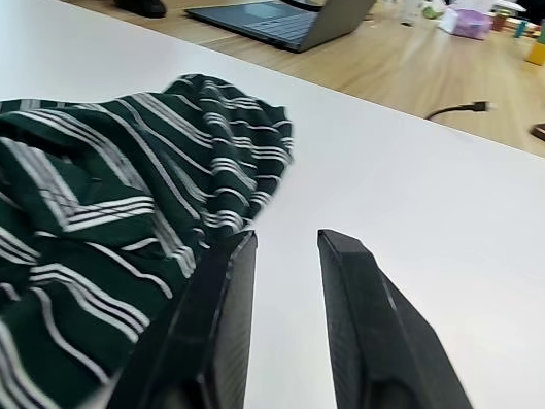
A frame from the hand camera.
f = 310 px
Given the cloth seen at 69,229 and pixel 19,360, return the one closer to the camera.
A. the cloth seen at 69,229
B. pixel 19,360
B
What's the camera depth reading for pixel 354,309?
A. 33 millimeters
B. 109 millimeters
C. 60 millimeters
C
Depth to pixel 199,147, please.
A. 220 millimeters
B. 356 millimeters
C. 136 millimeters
A
